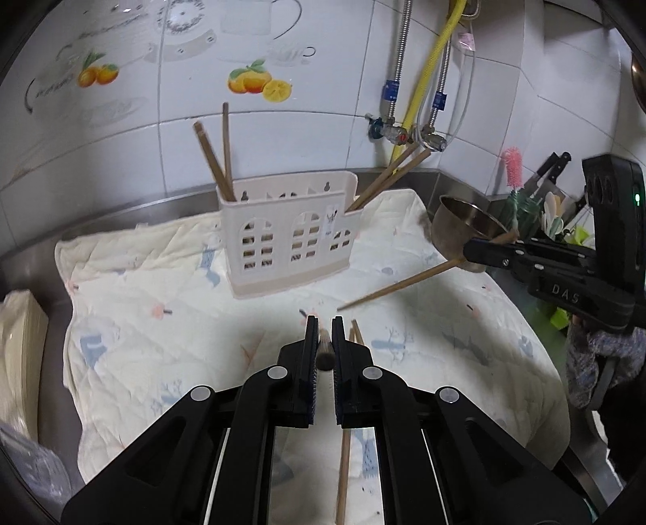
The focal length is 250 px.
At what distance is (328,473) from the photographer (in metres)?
0.17

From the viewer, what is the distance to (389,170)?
0.946 ft

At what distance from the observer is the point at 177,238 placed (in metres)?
0.31

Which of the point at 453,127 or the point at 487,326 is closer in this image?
the point at 487,326

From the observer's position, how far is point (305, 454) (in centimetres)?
18.3

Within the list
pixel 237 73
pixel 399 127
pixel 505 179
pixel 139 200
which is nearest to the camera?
pixel 237 73

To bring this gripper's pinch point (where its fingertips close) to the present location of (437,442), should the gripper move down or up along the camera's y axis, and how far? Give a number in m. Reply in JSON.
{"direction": "down", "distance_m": 0.016}

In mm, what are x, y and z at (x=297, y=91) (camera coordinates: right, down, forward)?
(-44, -264, 322)

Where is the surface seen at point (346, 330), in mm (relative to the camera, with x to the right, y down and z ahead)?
(27, 88, 307)

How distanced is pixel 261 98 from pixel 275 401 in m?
0.38

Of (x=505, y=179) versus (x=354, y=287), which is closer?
(x=354, y=287)

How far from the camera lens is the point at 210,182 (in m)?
0.34

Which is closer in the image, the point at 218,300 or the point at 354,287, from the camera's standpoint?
the point at 218,300

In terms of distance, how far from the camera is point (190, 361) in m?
0.24

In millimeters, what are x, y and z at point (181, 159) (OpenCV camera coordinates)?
(-209, -147, 295)

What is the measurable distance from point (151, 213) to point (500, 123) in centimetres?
72.7

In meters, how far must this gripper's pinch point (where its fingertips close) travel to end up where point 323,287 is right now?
0.23

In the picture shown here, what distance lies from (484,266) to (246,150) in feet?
1.63

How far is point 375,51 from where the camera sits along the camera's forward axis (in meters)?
0.32

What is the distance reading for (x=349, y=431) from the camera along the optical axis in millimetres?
206

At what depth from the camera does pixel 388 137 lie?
0.41m

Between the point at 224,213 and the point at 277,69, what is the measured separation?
9.35 inches

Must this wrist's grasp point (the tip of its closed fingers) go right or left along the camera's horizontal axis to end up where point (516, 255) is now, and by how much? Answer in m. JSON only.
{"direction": "right", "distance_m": 0.143}

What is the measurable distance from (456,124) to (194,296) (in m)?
0.70

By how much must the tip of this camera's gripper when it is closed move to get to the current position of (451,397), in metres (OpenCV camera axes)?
(0.038, 0.006, -0.071)

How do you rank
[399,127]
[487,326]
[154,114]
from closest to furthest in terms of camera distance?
1. [154,114]
2. [487,326]
3. [399,127]

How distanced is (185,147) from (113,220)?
0.15 m
